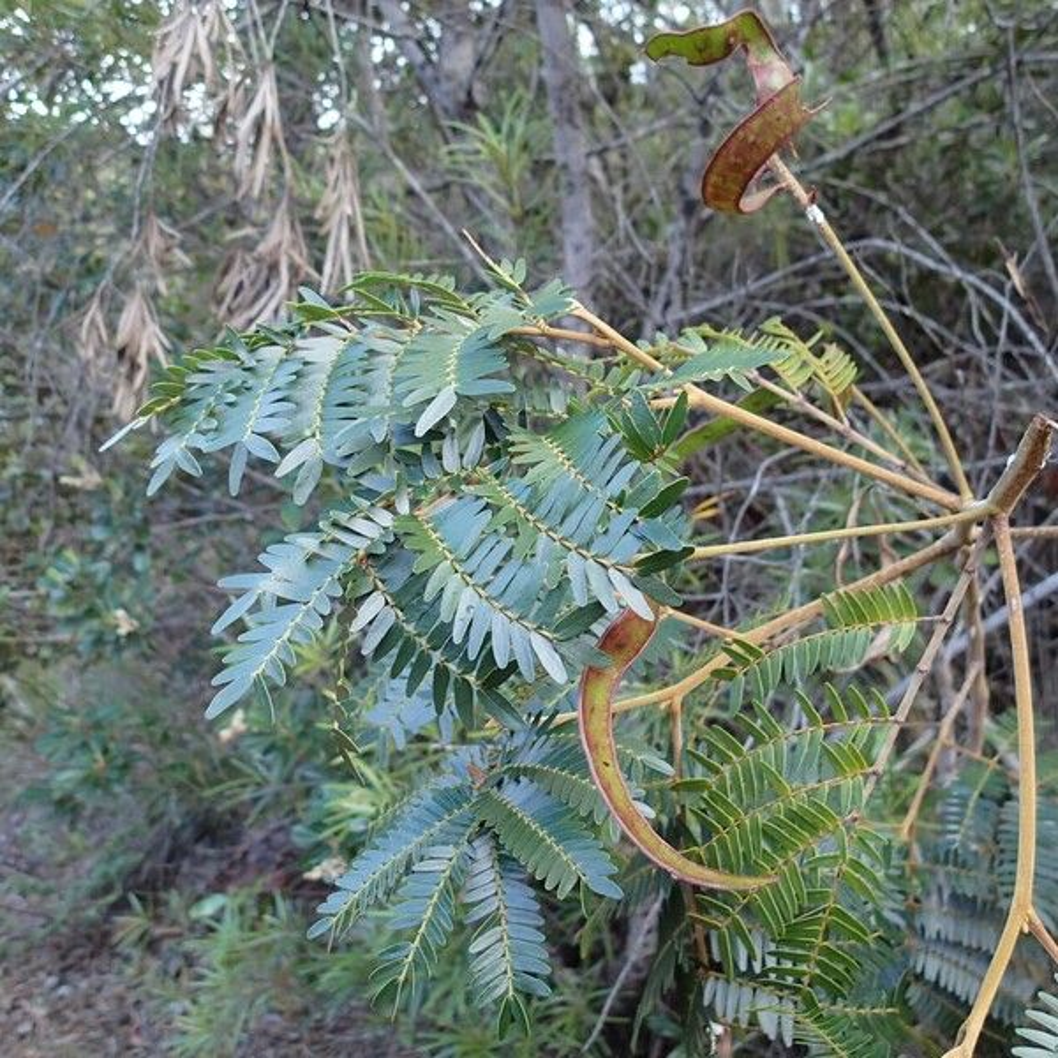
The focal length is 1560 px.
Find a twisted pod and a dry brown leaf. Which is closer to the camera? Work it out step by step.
Twisted pod: at (607, 766), depth ~ 62.5 cm
Dry brown leaf: at (341, 217), depth ~ 120.9 cm
Depths: 62.5 < 120.9
Closer to the camera: twisted pod
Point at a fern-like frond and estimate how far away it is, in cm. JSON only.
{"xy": [792, 841], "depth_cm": 66.7}
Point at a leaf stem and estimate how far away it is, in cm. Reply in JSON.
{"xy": [1025, 801], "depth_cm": 66.5}
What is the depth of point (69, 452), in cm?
168.5
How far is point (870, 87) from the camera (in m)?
1.51
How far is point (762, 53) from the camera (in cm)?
71.7
